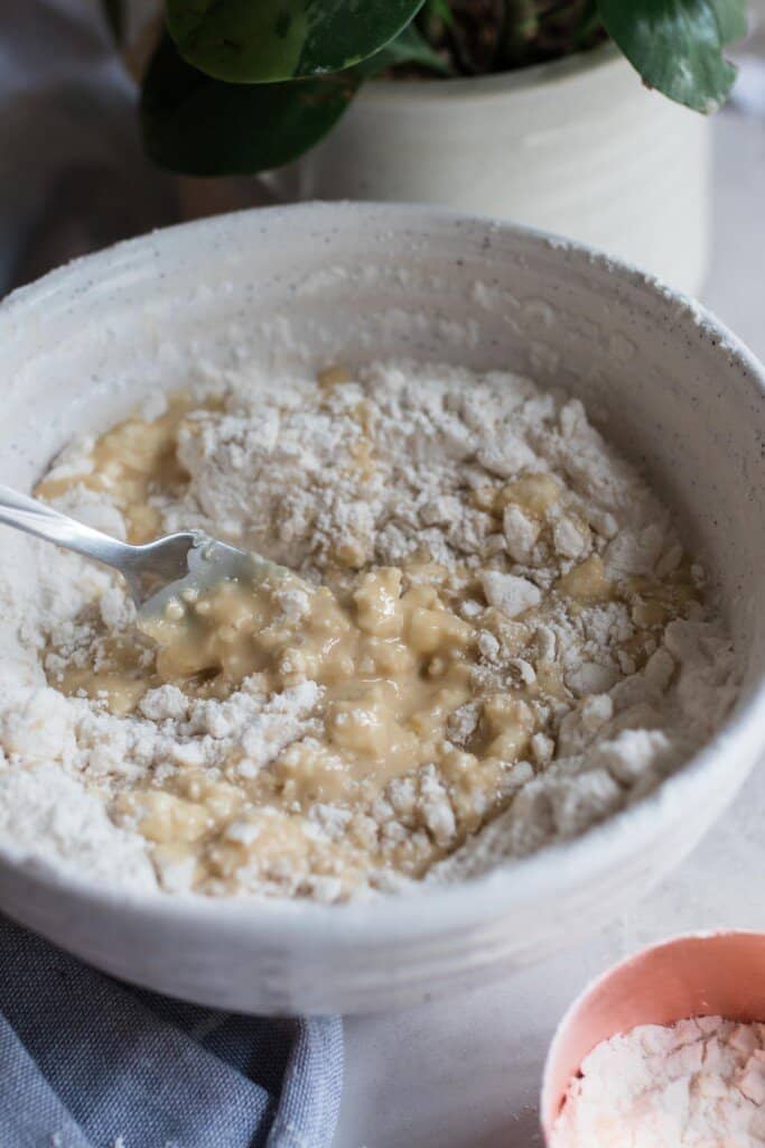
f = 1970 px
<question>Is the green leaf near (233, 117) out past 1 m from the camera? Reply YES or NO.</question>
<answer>NO</answer>
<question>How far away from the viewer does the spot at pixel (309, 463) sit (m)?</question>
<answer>0.581 m</answer>
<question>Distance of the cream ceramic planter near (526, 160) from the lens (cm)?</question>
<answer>63.3 cm</answer>
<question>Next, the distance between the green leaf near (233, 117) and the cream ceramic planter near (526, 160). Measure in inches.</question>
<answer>3.7 in</answer>
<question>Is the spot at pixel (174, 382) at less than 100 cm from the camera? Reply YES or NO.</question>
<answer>YES</answer>
